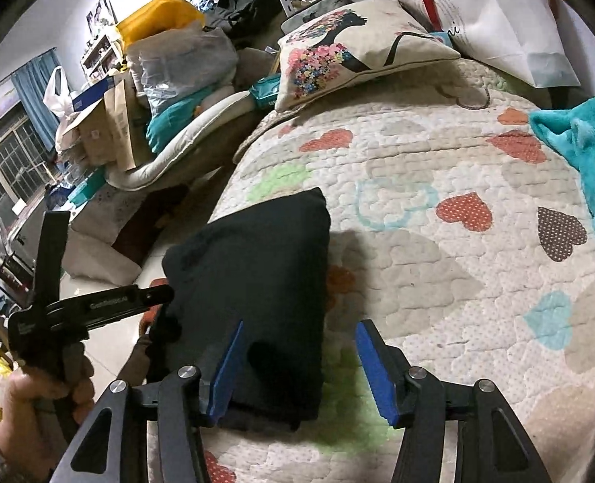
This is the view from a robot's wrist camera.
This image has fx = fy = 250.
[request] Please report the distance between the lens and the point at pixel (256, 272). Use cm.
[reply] The depth is 16.8 cm.
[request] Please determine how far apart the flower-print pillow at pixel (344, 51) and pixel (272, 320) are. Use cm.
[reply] Around 47.0 cm.
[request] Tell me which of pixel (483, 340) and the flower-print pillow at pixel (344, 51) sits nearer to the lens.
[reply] Pixel (483, 340) is closer.
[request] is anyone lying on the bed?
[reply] No, nobody is lying on the bed.
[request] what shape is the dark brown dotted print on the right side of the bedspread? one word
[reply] Heart
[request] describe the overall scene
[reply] A cluttered bedroom with a quilted bedspread on the bed, and a folded black cloth lying on it in front of the gripper. A printed pillow and a white bag sit at the far end of the bed. Bags and boxes are piled up on the left, and a hand is holding a black handle at the left edge.
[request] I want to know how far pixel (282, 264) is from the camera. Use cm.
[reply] Roughly 16.3 cm.
